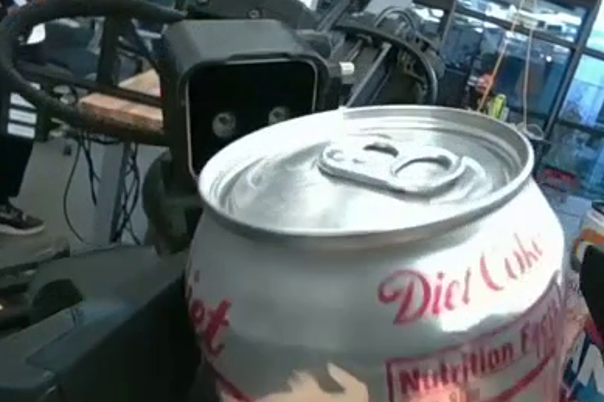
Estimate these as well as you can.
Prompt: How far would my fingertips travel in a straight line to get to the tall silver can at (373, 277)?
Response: 4.4 centimetres

